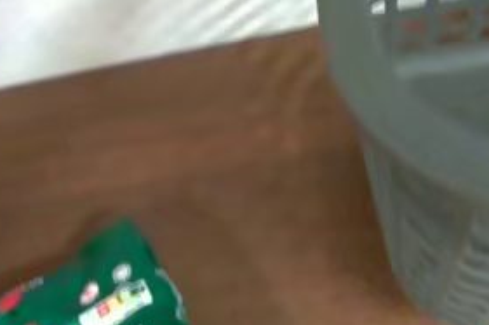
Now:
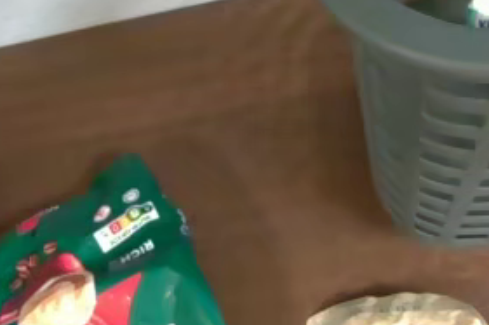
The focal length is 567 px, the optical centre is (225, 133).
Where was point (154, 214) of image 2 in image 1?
[146, 297]
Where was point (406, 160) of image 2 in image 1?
[436, 262]
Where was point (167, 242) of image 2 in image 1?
out of view
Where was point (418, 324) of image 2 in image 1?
out of view
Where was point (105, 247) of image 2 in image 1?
out of view
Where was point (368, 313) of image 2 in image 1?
out of view
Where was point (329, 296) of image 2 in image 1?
out of view
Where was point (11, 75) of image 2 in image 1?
out of view
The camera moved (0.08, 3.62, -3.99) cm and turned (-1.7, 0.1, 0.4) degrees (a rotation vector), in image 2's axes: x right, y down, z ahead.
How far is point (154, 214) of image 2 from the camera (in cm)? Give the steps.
Match in image 1: (146, 297)
Lens distortion: small
Corrected for the turn = (146, 297) rotated by (1.7, -0.1, -0.4) degrees = (147, 280)
Parallax in y = 280 − 214 = 66 px
Pixels from centre = 280 − 133 = 147 px
Depth = (focal length × move down − pixels from centre × move ahead) ÷ parallax = (567 × 3.62 − 147 × (-3.99)) ÷ 66 = (2052.54 − (-586.53)) ÷ 66 = 2639.07 ÷ 66 = 40.0 cm
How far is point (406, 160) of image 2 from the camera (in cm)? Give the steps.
Match in image 1: (436, 262)
Lens distortion: small
Corrected for the turn = (436, 262) rotated by (1.7, -0.1, -0.4) degrees = (434, 243)
Parallax in y = 243 − 160 = 83 px
Pixels from centre = 243 − 133 = 110 px
Depth = (focal length × move down − pixels from centre × move ahead) ÷ parallax = (567 × 3.62 − 110 × (-3.99)) ÷ 83 = (2052.54 − (-438.9)) ÷ 83 = 2491.44 ÷ 83 = 30.0 cm
